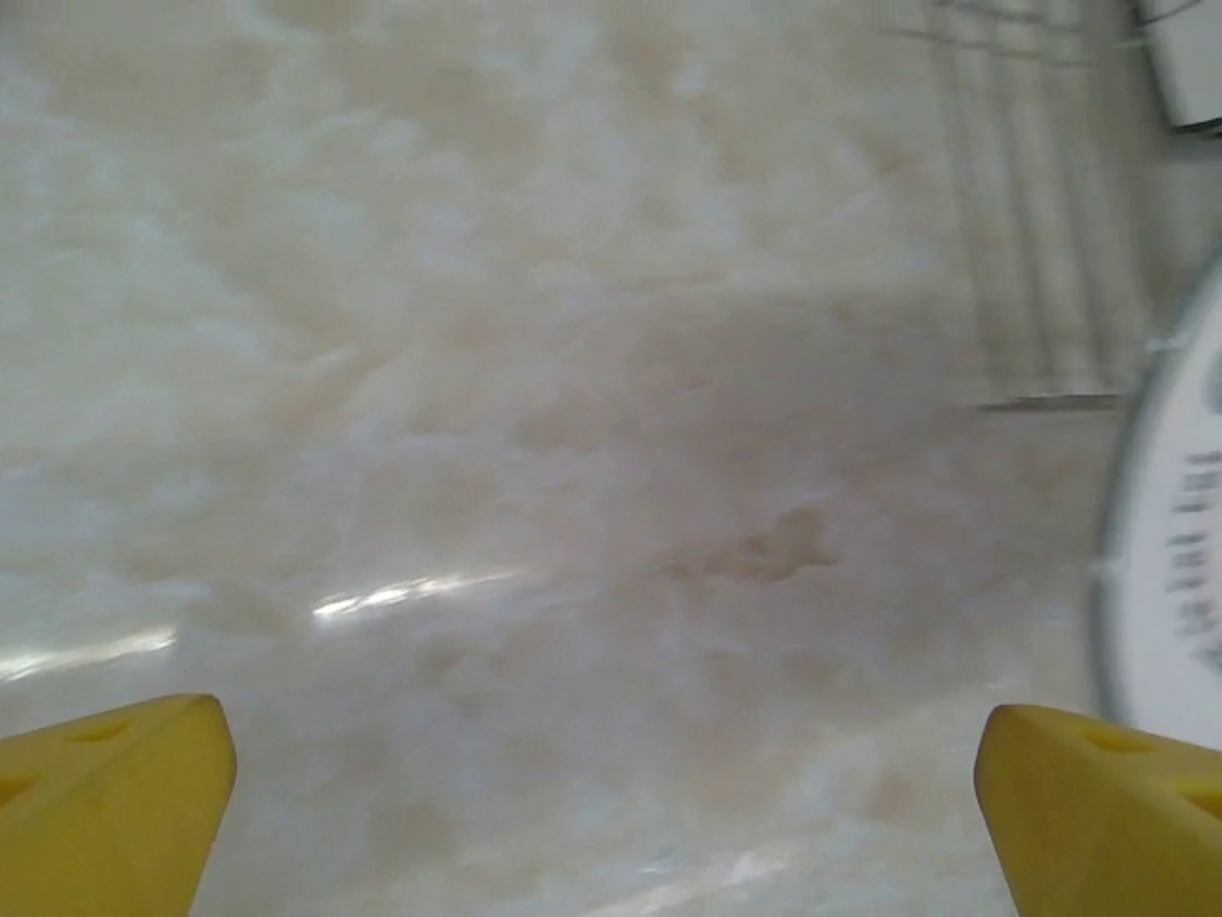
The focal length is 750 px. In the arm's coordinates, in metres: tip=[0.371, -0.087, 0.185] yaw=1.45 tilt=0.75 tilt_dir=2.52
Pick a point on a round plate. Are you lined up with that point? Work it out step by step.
Round plate: at (1156, 616)
Spot straight below the gripper: (389, 656)
Offset right in the image ≈ 0.122 m
Offset up in the image ≈ 0.016 m
Image right, in the arm's axes = (cos(yaw), sin(yaw)) = (cos(1.45), sin(1.45)) = (0.121, 0.993)
Image up, in the arm's axes = (-sin(yaw), cos(yaw)) = (-0.993, 0.121)
Move = offset right × image right + offset up × image up = 0.122 × (0.121, 0.993) + 0.016 × (-0.993, 0.121) = (-0.001, 0.123) m
New position = tip + move = (0.371, -0.087) + (-0.001, 0.123) = (0.370, 0.036) m
Length of the move = √((-0.001)² + 0.123²) = 0.123 m
Lined up (within 0.02 m)? 0.123 ≥ 0.02, so no
